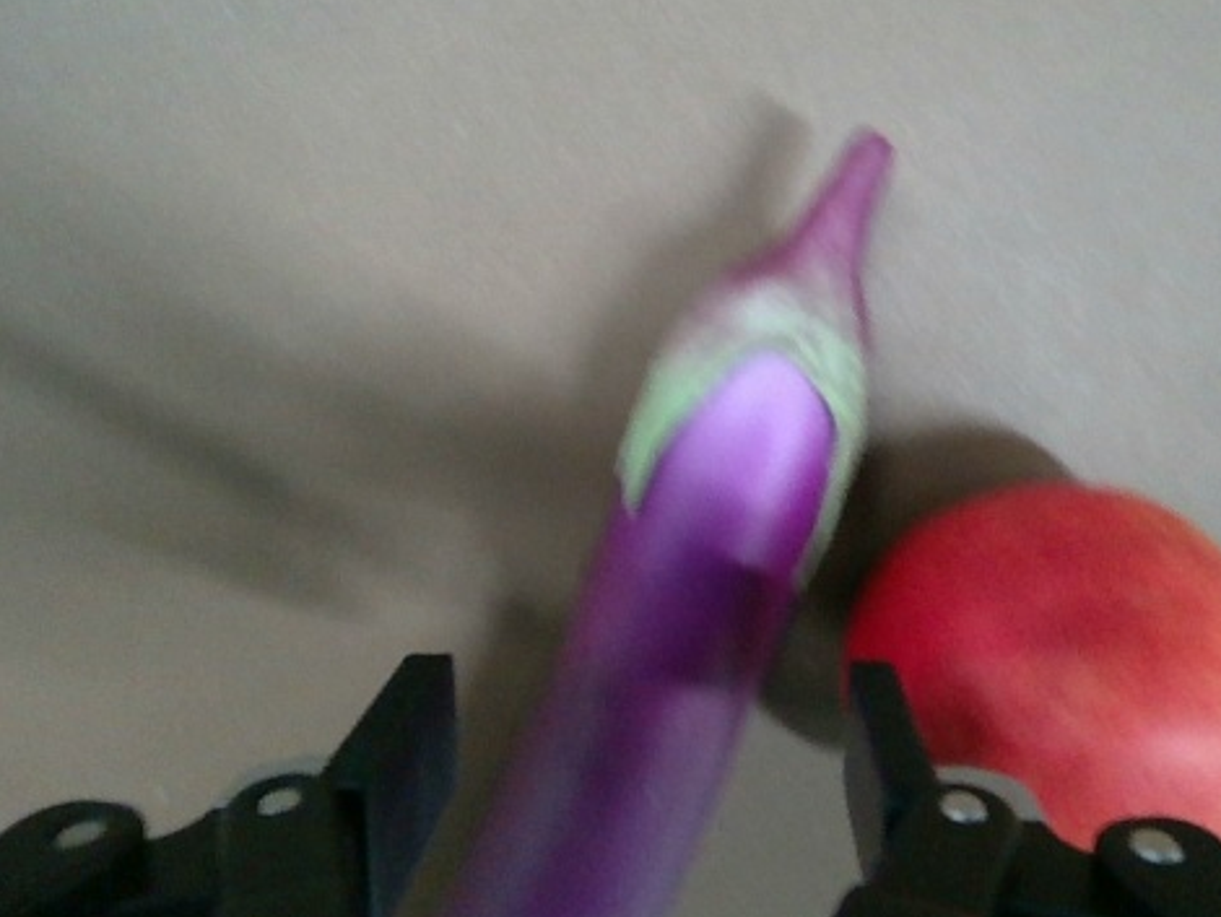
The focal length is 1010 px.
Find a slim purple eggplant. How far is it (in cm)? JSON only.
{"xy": [746, 429], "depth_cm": 14.9}
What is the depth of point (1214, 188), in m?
0.200
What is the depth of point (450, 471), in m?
0.189
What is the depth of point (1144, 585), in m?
0.159
